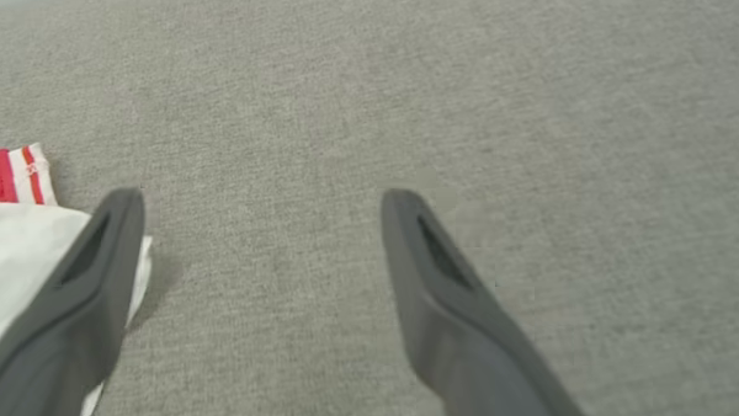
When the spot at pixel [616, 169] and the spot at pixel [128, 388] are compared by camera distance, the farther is the spot at pixel [616, 169].
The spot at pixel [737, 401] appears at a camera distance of 16cm.
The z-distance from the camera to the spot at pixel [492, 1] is 27cm.
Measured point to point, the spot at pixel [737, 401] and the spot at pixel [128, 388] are 16cm apart.
